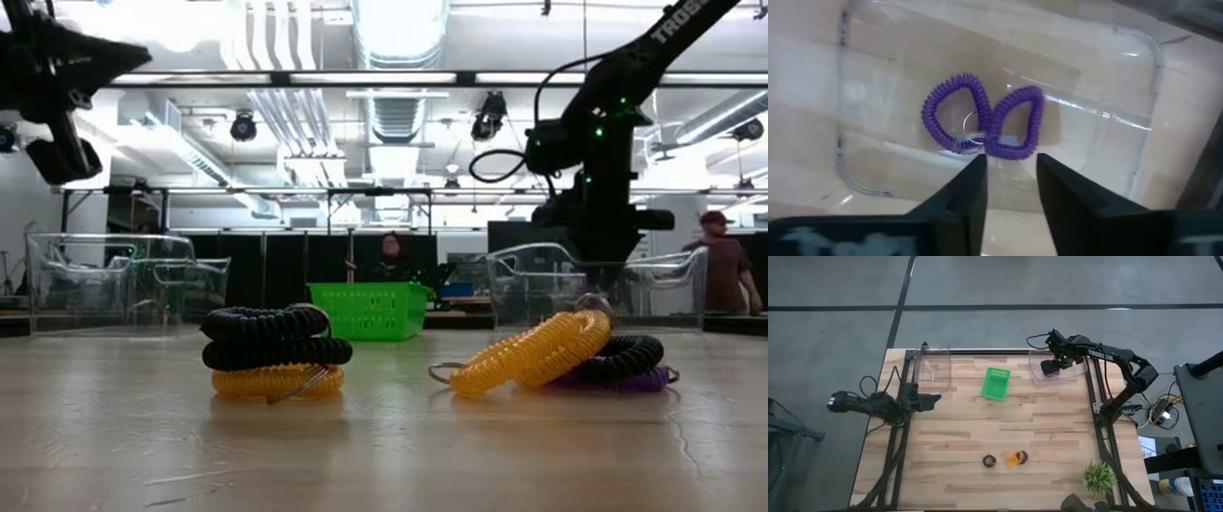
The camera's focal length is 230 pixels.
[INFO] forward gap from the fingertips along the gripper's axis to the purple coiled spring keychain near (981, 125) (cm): 5.6
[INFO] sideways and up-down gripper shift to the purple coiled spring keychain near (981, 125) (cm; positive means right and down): (-2.0, -0.1)
